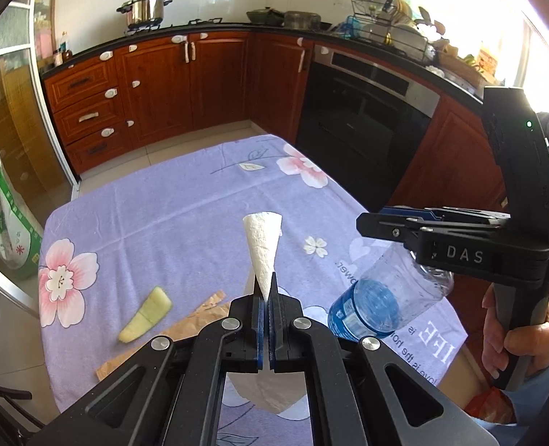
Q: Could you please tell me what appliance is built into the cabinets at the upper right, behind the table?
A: A black oven
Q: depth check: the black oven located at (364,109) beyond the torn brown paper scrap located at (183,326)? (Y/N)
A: Y
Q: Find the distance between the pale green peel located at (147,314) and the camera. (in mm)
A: 219mm
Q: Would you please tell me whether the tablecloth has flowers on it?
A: Yes, it does.
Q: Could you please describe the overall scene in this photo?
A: A black gripper reaches over a table in a kitchen, with a few scraps and a clear container lying on the patterned cloth. Reddish-brown wooden cabinets with a dark countertop line the background, and pots and dishes sit on top. Part of a person's hand is visible at the right edge.
